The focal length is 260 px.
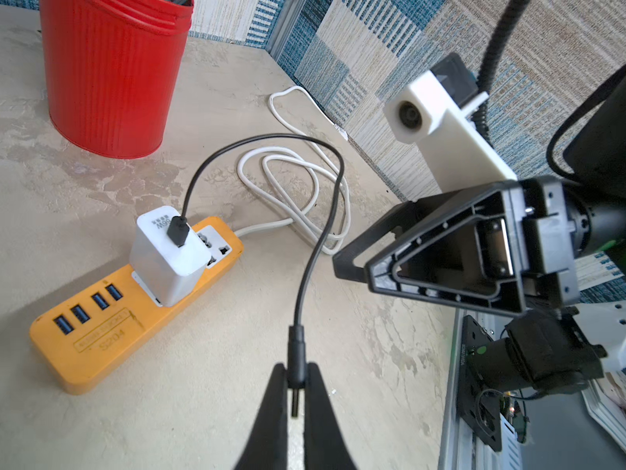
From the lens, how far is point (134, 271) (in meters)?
0.194

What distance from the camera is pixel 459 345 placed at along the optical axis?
17.76 inches

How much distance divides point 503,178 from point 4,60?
1.547ft

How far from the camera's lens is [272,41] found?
701 millimetres

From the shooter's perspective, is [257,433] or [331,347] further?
[331,347]

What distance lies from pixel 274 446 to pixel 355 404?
0.251 meters

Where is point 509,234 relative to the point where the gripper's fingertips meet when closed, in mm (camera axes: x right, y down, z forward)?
(111, -48, 51)

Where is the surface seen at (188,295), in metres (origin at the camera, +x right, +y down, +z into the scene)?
(-0.102, 0.046, 0.209)

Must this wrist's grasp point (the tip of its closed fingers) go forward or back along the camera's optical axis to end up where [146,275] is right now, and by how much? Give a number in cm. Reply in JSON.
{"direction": "forward", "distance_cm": 8.9}

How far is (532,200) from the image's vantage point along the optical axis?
0.489 ft

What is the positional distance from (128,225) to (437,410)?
40.5 cm

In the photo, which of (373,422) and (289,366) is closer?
(289,366)

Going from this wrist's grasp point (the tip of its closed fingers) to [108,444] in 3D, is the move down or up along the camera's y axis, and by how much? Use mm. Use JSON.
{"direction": "down", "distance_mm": 75}

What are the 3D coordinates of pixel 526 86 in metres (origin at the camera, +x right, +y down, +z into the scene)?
(0.414, -0.271, 0.528)

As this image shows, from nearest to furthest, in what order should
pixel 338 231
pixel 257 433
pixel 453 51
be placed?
pixel 257 433, pixel 338 231, pixel 453 51

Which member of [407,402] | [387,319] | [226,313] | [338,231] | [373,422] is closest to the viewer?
[226,313]

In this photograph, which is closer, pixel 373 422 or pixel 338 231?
pixel 373 422

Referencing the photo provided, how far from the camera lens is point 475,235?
0.513 feet

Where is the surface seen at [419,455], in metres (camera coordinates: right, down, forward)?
(0.112, 0.219, 0.292)

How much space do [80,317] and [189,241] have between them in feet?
0.265

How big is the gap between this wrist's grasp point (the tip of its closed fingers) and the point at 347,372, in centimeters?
22.1

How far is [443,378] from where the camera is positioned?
1.252 ft

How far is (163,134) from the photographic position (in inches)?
12.73

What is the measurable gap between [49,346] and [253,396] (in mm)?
145

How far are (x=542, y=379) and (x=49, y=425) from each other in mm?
494

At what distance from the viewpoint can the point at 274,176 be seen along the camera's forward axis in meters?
0.410

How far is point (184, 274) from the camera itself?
0.167 m
